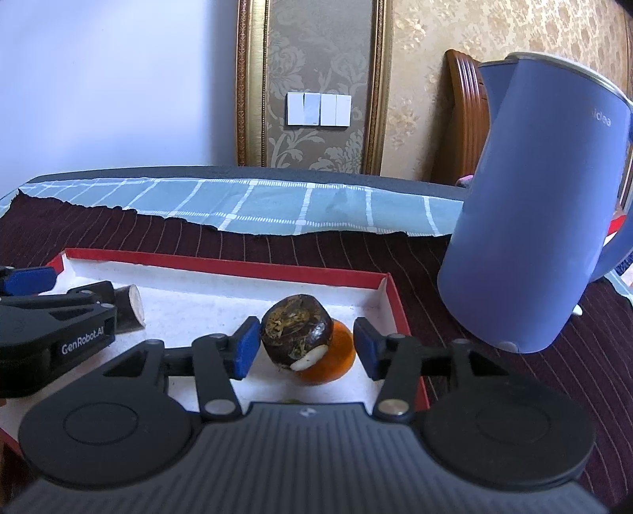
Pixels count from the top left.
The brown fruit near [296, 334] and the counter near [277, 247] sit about 18 centimeters from each other.
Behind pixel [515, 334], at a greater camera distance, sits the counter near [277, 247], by 12 centimeters.
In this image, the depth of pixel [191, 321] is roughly 21 centimeters.
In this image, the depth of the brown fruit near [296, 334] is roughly 13 centimeters.
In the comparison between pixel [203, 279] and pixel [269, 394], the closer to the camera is pixel [269, 394].
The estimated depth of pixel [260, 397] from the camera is 16 centimeters.
